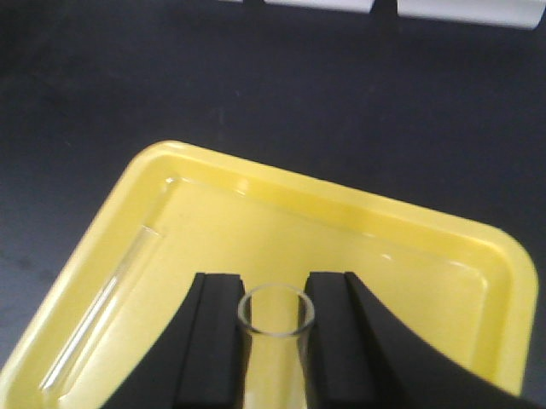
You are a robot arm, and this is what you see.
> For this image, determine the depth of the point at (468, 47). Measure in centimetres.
roughly 40.6 centimetres
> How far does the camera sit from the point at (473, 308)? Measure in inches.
roughly 11.6 inches
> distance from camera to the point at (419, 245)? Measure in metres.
roughly 0.317 metres
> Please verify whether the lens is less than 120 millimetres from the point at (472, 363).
no
